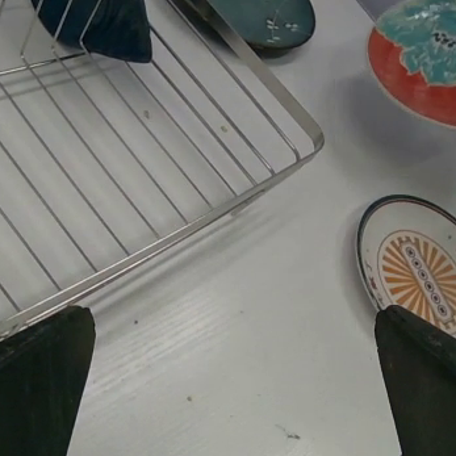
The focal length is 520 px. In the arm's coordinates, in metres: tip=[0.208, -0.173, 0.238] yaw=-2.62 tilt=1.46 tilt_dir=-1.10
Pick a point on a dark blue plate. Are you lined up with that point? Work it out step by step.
Dark blue plate: at (117, 26)
Spot straight below the gripper: (92, 453)
Error right in the picture: about -0.044 m (as if seen from straight overhead; perspective puts the point's pixel right of the landing spot)
Error up in the picture: about 0.316 m
Picture right, in the arm's axes = (cos(yaw), sin(yaw)) = (cos(-2.62), sin(-2.62)) = (-0.867, -0.498)
Picture up, in the arm's axes = (-sin(yaw), cos(yaw)) = (0.498, -0.867)
Move = error right * picture right + error up * picture up = -0.044 * (-0.867, -0.498) + 0.316 * (0.498, -0.867) = (0.196, -0.252) m
Goal = tip + move = (0.208, -0.173) + (0.196, -0.252) = (0.404, -0.425) m
Length of the move = sqrt(0.196^2 + (-0.252)^2) = 0.319 m
Lined up (within 0.02 m)? 0.319 >= 0.02, so no
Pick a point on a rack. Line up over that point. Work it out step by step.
Rack: at (16, 167)
Spot straight below the gripper: (92, 453)
Error right in the picture: about -0.091 m
Error up in the picture: about 0.203 m
Picture right, in the arm's axes = (cos(yaw), sin(yaw)) = (cos(-2.62), sin(-2.62)) = (-0.867, -0.498)
Picture up, in the arm's axes = (-sin(yaw), cos(yaw)) = (0.498, -0.867)
Move = error right * picture right + error up * picture up = -0.091 * (-0.867, -0.498) + 0.203 * (0.498, -0.867) = (0.180, -0.131) m
Goal = tip + move = (0.208, -0.173) + (0.180, -0.131) = (0.388, -0.304) m
Length of the move = sqrt(0.180^2 + (-0.131)^2) = 0.223 m
Lined up before the move (within 0.02 m)? 0.223 >= 0.02, so no
